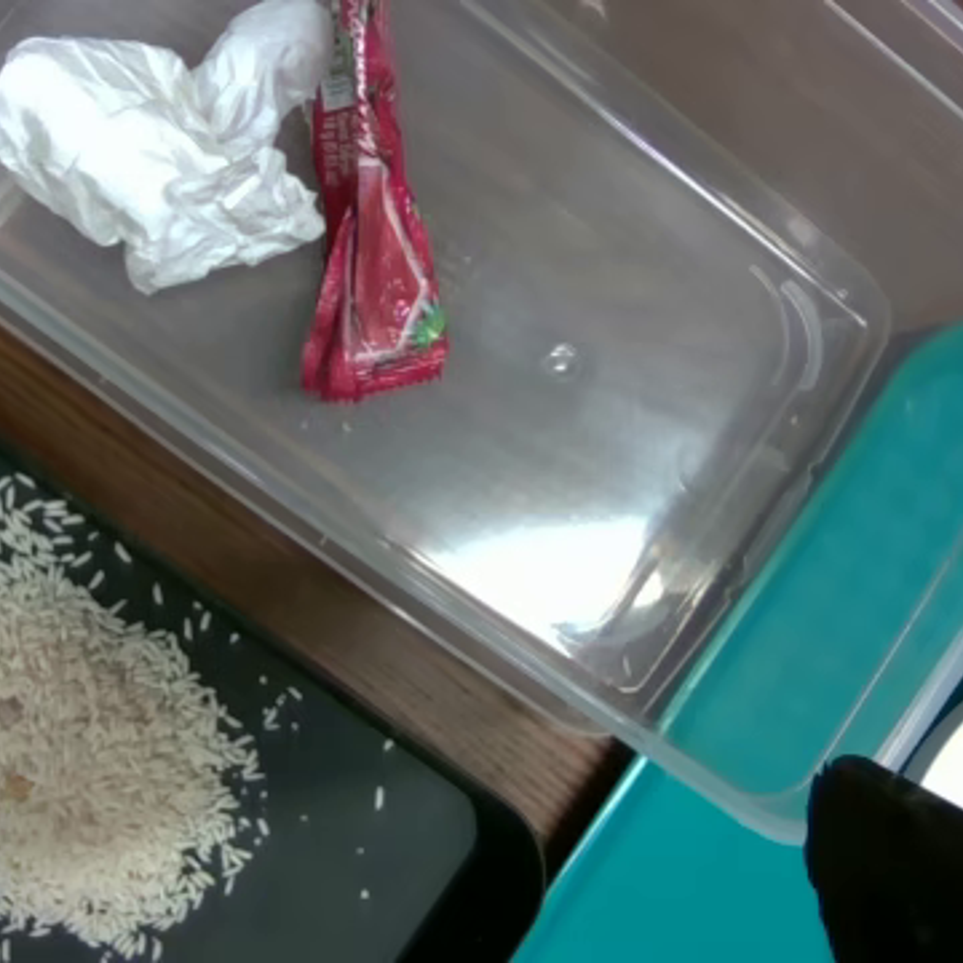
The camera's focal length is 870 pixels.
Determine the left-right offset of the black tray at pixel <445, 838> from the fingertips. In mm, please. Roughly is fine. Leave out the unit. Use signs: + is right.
15
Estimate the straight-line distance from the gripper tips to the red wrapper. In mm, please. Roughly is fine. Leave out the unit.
169
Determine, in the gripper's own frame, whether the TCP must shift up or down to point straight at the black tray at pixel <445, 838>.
down
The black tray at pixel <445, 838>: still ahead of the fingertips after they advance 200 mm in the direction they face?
nope
